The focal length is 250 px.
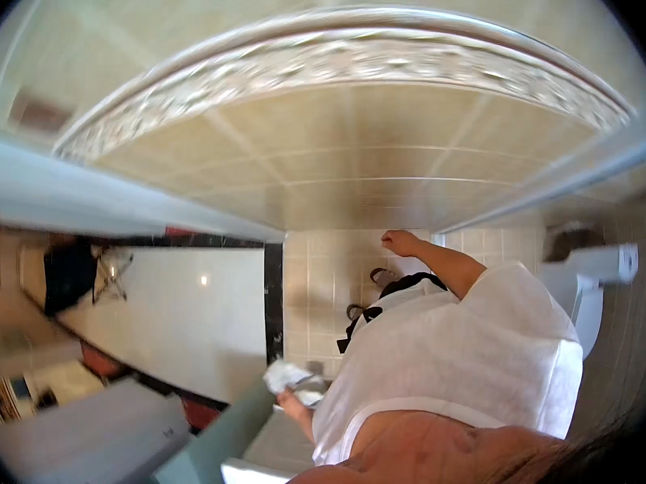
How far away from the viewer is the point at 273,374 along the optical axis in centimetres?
62.2

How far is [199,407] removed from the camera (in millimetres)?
1468

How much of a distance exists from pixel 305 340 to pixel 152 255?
131.8 cm

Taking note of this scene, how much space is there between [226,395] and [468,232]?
6.212ft

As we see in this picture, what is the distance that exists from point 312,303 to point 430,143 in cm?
119.1

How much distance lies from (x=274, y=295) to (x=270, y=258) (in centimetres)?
22.2

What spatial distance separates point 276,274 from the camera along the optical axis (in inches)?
55.82

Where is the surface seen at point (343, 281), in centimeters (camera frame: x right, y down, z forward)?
(11.8, 22.0, 137.0)

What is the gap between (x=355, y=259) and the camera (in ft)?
4.513

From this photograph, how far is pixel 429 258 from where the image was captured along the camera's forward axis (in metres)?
0.516

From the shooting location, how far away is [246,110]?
24.3 cm

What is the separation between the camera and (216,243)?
58.45 inches

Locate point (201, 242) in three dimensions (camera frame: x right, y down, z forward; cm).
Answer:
(-80.6, 0.5, 150.7)

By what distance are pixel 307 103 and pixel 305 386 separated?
0.631 m

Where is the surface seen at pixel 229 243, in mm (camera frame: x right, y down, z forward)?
(-583, 7, 1477)

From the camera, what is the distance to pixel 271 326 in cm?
139.8

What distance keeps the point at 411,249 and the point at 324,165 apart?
0.292m

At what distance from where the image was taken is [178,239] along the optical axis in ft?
4.933
